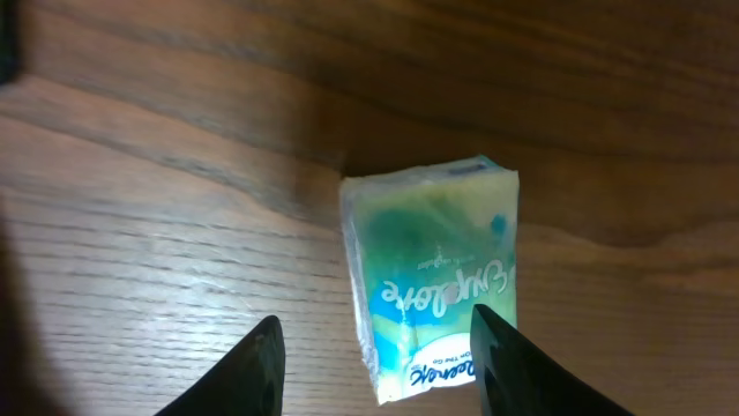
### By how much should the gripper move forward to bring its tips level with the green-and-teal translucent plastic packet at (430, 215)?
Around 28 millimeters forward.

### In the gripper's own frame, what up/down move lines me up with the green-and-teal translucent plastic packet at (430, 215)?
The gripper should go 23 millimeters up.

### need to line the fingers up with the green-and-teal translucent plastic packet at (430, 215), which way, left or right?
Should be right.

